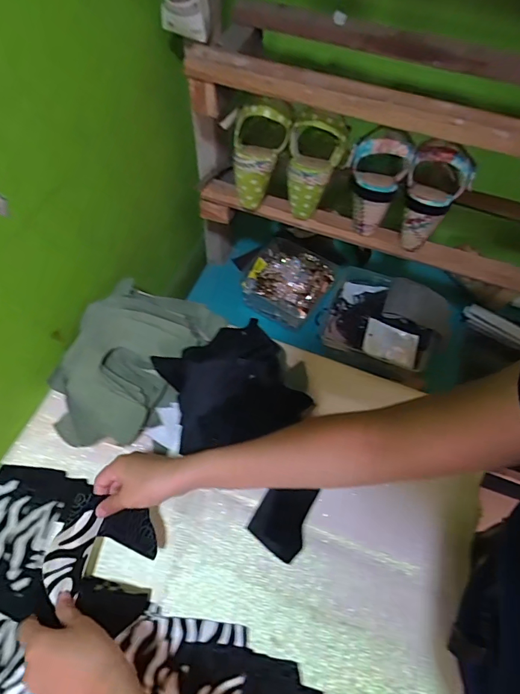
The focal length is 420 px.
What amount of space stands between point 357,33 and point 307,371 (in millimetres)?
475

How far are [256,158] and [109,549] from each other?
0.546 m

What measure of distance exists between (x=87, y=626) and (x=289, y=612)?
22.8 cm

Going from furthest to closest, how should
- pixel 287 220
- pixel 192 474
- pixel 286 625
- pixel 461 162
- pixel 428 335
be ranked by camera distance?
pixel 428 335 → pixel 287 220 → pixel 461 162 → pixel 286 625 → pixel 192 474

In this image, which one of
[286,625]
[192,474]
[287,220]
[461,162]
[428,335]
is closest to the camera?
[192,474]

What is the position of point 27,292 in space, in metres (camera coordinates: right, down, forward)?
(-0.275, -0.064, 0.502)

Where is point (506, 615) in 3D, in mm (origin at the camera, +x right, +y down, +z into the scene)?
(234, 255, 403)

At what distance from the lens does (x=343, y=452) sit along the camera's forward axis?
39.9 cm

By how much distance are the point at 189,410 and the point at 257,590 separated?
229mm

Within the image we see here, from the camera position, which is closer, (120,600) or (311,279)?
(120,600)

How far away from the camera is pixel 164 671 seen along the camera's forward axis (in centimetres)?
44.9

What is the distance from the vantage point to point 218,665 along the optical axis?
0.460 metres

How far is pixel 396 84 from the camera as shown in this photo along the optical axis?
0.772 meters

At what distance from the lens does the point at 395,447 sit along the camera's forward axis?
376 millimetres

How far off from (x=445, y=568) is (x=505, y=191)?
22.81 inches

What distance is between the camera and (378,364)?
0.775 metres

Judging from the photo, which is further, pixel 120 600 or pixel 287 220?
pixel 287 220

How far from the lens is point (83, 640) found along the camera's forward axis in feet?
1.212

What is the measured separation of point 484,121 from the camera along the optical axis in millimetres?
480

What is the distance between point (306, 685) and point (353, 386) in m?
0.359

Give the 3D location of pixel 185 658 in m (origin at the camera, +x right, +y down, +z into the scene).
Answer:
(-0.080, 0.336, 0.460)

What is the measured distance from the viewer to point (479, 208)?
73.3cm

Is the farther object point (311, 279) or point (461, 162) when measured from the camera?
point (311, 279)
